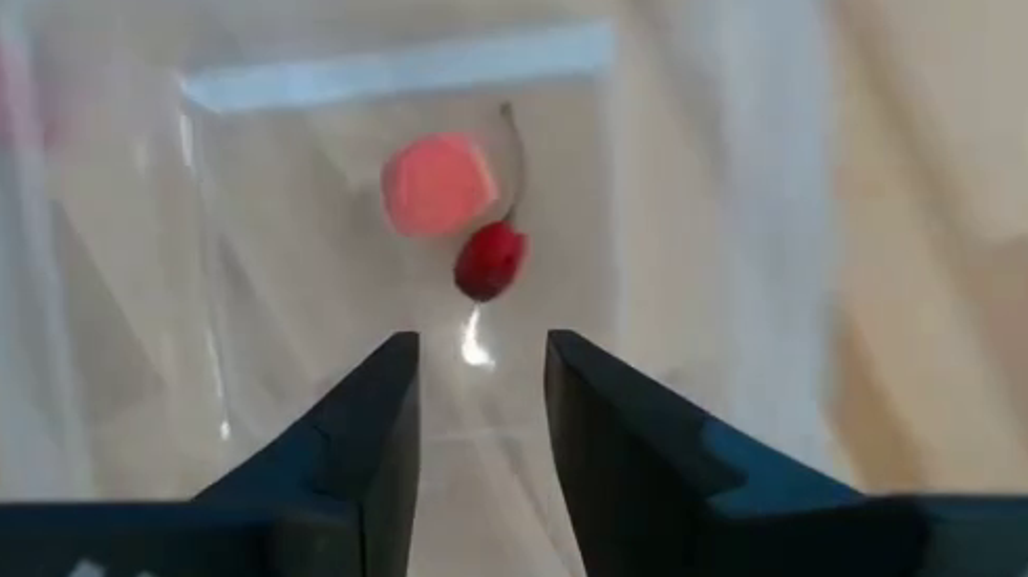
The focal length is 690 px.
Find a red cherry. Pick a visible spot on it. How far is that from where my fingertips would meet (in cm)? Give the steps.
Where the fingertips would meet: at (490, 362), depth: about 10.9 cm
Red cherry: at (489, 259), depth: about 18.5 cm
Ahead = object depth - fingertip depth = 18.5 - 10.9 = 7.6 cm
Right of the fingertips: about 0.7 cm
Down from the fingertips: about -1.5 cm
Distance = sqrt(ahead^2 + right^2 + down^2) = sqrt(7.6^2 + 0.7^2 + (-1.5)^2) = 7.8 cm
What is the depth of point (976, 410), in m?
0.187
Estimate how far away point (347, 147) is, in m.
0.193
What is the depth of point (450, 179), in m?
0.175
